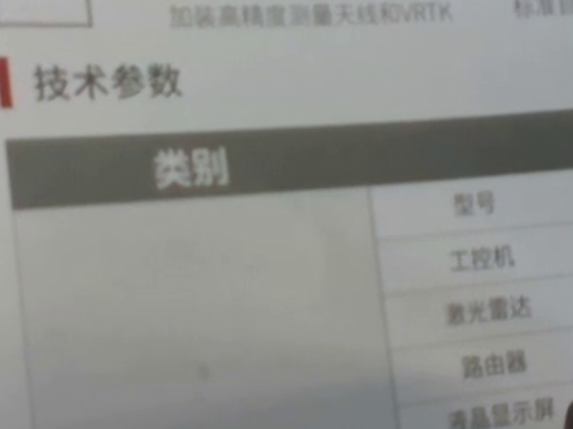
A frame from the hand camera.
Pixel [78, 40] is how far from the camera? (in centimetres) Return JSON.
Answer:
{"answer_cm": 12.2}
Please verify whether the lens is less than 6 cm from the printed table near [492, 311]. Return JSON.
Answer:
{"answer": false}
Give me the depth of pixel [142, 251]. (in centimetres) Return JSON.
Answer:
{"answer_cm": 12.4}
